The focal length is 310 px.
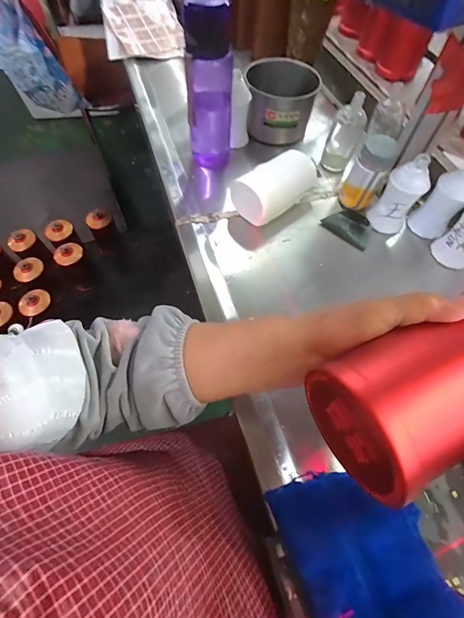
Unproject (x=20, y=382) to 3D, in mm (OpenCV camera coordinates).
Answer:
(-147, 51, 217)

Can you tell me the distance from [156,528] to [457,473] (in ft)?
1.04

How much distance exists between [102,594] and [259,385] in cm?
16.2

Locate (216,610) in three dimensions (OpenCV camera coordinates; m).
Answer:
(-0.012, 0.222, 0.236)

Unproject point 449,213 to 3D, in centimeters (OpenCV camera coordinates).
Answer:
(32.9, -14.6, 48.0)

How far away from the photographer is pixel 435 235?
1.674 ft

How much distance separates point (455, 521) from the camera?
320 millimetres

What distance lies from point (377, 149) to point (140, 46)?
2.264ft

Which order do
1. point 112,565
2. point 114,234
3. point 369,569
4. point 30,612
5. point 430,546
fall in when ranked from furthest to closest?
point 114,234
point 430,546
point 369,569
point 112,565
point 30,612

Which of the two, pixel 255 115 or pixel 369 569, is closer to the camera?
pixel 369 569

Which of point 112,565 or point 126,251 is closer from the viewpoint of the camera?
point 112,565

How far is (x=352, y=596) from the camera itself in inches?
10.32

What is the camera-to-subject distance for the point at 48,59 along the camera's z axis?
35.92 inches

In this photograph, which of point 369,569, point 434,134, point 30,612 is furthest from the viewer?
point 434,134

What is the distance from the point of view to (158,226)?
123.7cm

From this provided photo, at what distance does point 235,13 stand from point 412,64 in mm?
448

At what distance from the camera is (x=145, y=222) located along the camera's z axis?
1.29 metres

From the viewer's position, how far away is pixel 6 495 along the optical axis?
0.553 ft

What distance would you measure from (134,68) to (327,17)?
0.46 metres

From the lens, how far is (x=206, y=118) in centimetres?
50.7

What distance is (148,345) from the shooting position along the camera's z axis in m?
0.27

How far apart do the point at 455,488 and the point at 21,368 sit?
423 mm
